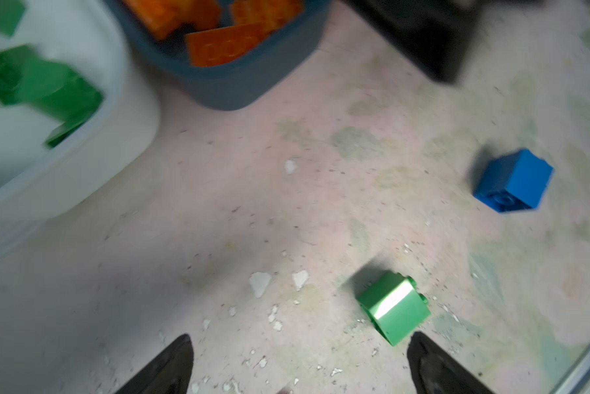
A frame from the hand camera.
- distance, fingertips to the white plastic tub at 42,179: 6.7 inches.
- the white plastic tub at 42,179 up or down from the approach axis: Up.
